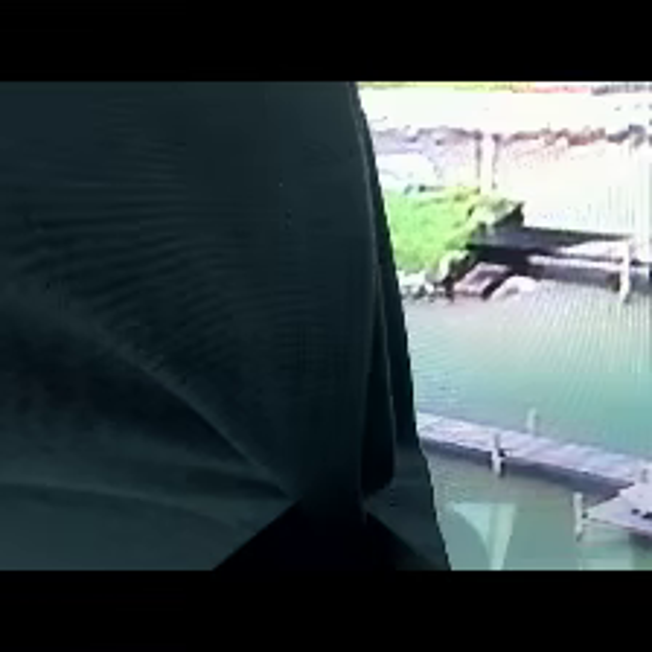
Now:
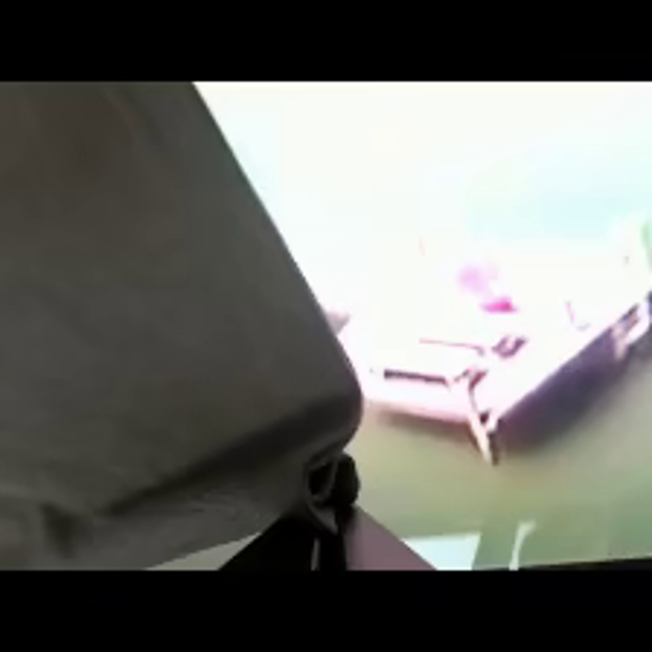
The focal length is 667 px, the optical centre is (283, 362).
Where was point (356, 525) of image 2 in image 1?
on the gripper
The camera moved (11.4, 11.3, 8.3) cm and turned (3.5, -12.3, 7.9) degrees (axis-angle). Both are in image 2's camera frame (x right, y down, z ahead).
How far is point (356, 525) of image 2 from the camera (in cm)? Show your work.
Match in image 1: it moves with the camera, so can't triangulate
Estimated depth ≈ 16.3 cm
